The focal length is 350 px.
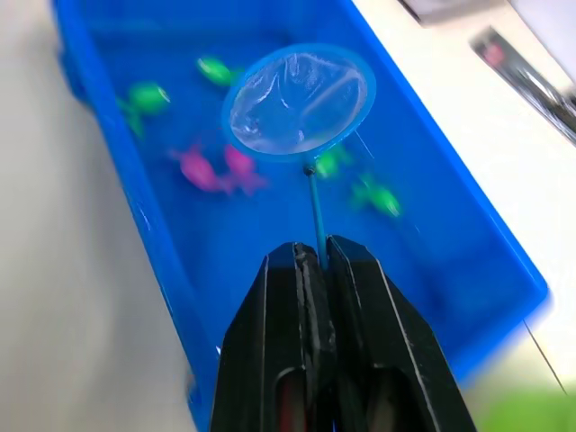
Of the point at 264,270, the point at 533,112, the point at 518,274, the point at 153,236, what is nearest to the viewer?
the point at 264,270

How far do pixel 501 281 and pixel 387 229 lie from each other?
3.13 inches

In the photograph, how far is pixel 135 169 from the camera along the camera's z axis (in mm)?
157

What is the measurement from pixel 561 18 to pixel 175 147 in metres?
0.642

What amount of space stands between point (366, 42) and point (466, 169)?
112mm

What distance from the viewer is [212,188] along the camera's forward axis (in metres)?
0.211

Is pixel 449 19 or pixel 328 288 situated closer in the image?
pixel 328 288

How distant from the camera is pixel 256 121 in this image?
0.563ft

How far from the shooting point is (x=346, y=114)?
16.9cm

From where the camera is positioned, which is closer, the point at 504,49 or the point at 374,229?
the point at 374,229

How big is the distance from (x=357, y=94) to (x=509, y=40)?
51.5 centimetres

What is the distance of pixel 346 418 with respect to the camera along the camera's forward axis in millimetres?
60

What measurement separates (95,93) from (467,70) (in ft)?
1.484

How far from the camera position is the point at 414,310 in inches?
2.57

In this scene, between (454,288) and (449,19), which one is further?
(449,19)

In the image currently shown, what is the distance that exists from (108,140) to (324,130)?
10.0 centimetres

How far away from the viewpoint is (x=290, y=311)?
0.064 metres

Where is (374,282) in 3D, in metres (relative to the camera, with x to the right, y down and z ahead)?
(0.017, 0.014, 0.069)

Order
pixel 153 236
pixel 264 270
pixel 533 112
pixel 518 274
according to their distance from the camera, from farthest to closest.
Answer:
pixel 533 112, pixel 518 274, pixel 153 236, pixel 264 270

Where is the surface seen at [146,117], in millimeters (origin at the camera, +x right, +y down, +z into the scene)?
(-89, -60, 219)

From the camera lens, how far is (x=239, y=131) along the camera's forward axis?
16.8 cm

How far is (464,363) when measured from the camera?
17.9cm

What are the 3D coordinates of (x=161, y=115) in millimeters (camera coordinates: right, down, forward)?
(-80, -62, 222)
